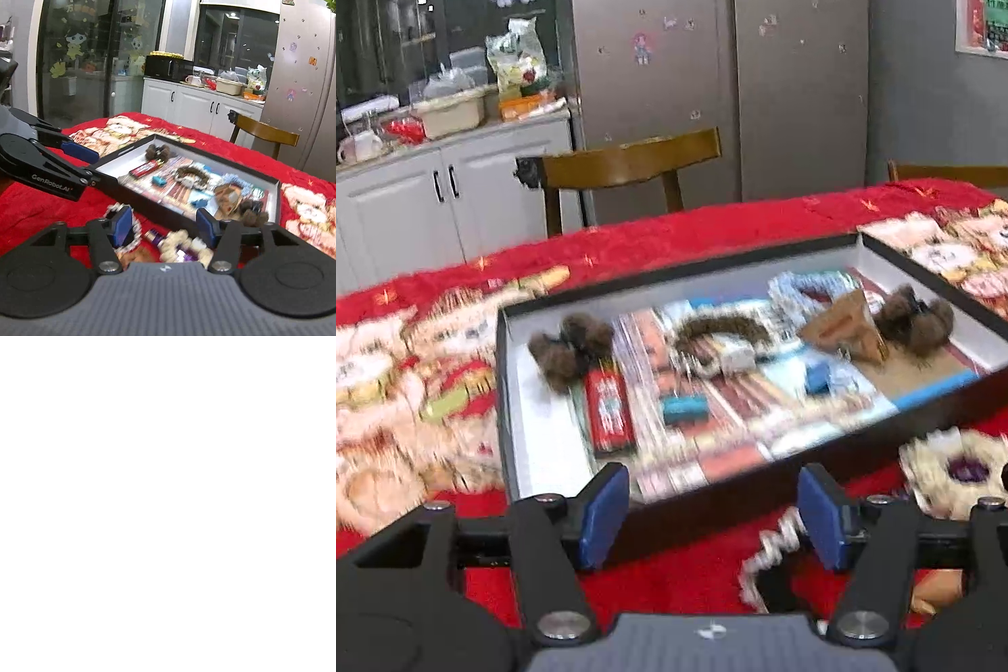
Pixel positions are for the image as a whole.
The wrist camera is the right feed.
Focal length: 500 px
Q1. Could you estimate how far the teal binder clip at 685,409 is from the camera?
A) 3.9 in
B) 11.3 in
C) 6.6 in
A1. B)

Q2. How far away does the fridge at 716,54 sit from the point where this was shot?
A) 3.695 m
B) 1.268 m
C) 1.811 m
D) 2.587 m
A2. B)

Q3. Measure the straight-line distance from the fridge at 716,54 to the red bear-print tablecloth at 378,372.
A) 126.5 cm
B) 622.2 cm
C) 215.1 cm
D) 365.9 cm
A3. A)

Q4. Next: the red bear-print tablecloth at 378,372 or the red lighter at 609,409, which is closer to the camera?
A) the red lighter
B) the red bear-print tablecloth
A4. A)

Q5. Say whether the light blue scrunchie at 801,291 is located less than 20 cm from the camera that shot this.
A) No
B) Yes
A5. A)

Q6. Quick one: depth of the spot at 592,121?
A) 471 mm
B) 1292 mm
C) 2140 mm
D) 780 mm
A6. B)

